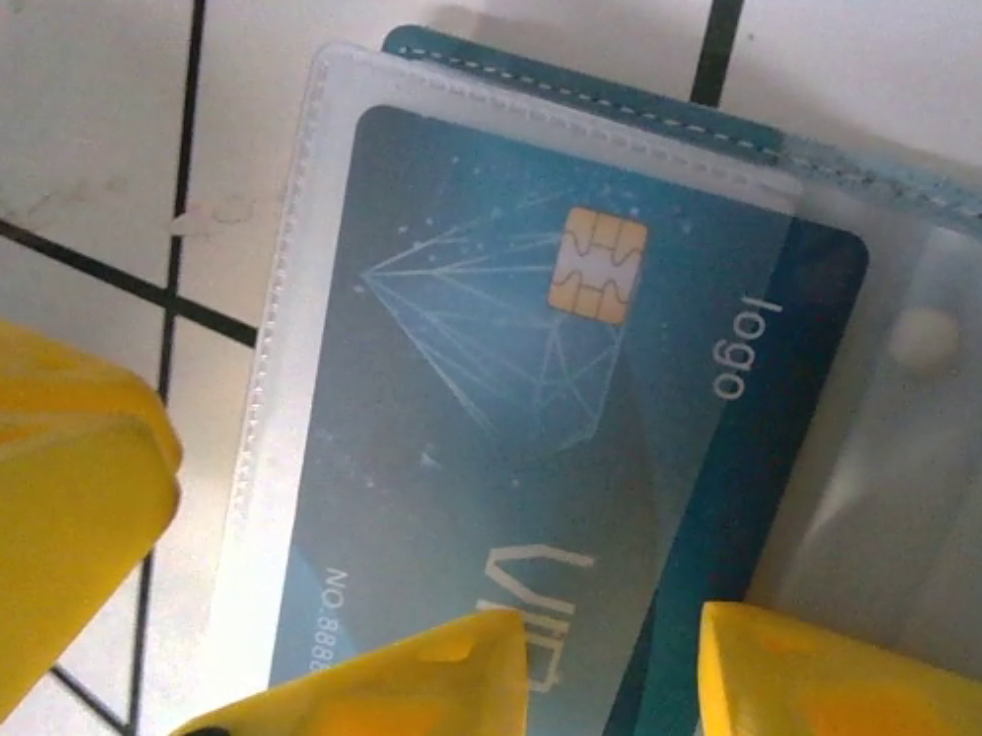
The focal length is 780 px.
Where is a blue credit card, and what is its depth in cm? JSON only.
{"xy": [576, 354], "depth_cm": 8.8}
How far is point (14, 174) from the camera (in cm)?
17.3
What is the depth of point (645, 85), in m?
0.096
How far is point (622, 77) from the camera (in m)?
0.098
